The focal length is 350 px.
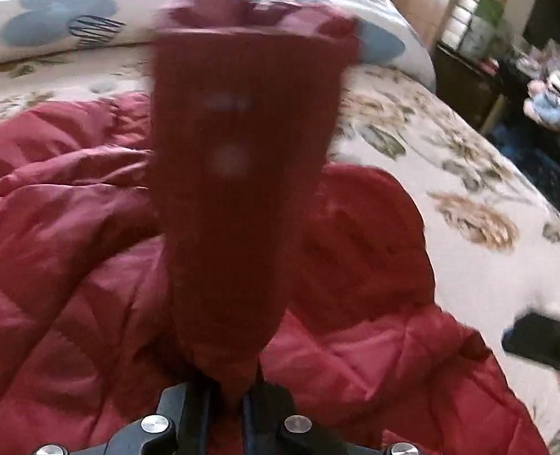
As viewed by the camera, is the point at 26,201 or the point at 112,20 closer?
the point at 26,201

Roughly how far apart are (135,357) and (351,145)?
0.306 metres

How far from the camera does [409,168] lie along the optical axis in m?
0.352

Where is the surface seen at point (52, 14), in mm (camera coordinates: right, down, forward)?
(-334, -352, 382)

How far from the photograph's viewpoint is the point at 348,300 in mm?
173

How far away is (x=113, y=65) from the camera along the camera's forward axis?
1.390 feet

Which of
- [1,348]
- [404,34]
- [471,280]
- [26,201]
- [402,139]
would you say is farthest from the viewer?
[404,34]

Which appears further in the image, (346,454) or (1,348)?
(1,348)

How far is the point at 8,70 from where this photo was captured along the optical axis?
1.207 ft

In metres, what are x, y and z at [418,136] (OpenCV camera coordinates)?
(0.177, -0.116, 0.404)

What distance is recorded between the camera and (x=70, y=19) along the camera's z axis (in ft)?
1.302

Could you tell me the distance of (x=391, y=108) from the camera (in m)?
0.437

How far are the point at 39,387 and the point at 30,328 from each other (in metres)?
0.025

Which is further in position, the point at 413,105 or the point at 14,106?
the point at 413,105

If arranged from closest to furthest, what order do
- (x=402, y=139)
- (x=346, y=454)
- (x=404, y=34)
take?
(x=346, y=454)
(x=402, y=139)
(x=404, y=34)

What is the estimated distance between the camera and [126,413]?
0.105 metres

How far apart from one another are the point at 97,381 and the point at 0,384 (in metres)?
0.046

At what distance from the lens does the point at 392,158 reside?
358mm

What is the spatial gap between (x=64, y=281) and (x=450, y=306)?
0.852 ft

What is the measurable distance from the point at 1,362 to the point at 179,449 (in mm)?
98

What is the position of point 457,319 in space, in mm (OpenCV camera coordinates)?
(140, 66, 237)

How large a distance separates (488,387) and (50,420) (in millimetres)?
224

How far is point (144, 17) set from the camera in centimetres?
45.3
